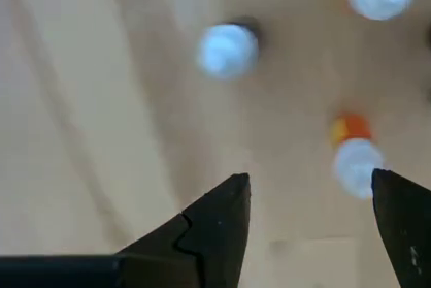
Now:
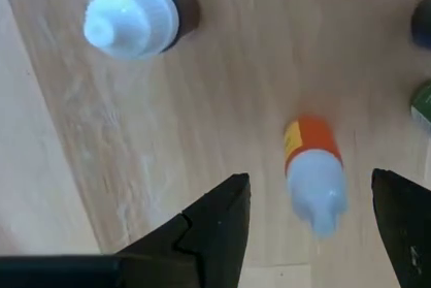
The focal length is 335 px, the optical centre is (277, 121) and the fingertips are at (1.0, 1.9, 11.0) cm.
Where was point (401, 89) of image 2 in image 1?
[423, 88]
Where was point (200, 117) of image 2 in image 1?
[264, 117]
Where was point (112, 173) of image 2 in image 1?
[194, 163]
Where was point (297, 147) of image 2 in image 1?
[341, 136]
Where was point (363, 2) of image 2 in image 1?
[388, 25]
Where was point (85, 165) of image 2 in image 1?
[171, 157]
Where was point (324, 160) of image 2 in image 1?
[362, 146]
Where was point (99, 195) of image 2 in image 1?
[182, 181]
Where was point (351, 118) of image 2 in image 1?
[384, 112]
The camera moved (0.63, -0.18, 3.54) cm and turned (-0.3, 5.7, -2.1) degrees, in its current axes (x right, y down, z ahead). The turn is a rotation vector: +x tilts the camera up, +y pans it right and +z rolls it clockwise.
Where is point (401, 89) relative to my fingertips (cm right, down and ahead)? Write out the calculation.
Match in image 1: (423, 88)
Lens distortion: small
Corrected for the turn = (423, 88) rotated by (0.3, -5.7, 2.1) degrees = (386, 92)
Shift in x = 386 - 401 = -15 px
Pixels from centre = 386 - 277 = 109 px
Depth = (focal length * move right - pixels from centre * move ahead) / shift = (335 * 0.63 - 109 * 3.54) / (-15) = (211.05 - 385.86) / (-15) = -174.81 / (-15) = 11.7 cm
Right of the camera = (x - centre x) * depth / focal length = (401 - 277) * 11.7 / 335 = 4.3 cm
Down from the camera = (y - centre y) * depth / focal length = (89 - 121) * 11.7 / 335 = -1.1 cm
Offset = (right, down, depth) - fingertips = (4.3, -1.1, 11.7) - (1.0, 1.9, 11.0) = (3.3, -3.0, 0.7) cm
Between the fingers? no
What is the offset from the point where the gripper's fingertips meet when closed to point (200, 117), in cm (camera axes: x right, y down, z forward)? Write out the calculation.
Match in image 1: (264, 117)
Lens distortion: small
Corrected for the turn = (264, 117) rotated by (0.3, -5.7, 2.1) degrees = (231, 114)
Shift in x = 231 - 200 = 31 px
Pixels from centre = 231 - 277 = -46 px
Depth = (focal length * move right - pixels from centre * move ahead) / shift = (335 * 0.63 - (-46) * 3.54) / 31 = (211.05 - (-162.84)) / 31 = 373.89 / 31 = 12.1 cm
Right of the camera = (x - centre x) * depth / focal length = (200 - 277) * 12.1 / 335 = -2.8 cm
Down from the camera = (y - centre y) * depth / focal length = (117 - 121) * 12.1 / 335 = -0.1 cm
Offset = (right, down, depth) - fingertips = (-2.8, -0.1, 12.1) - (1.0, 1.9, 11.0) = (-3.8, -2.0, 1.1) cm
Between the fingers? no
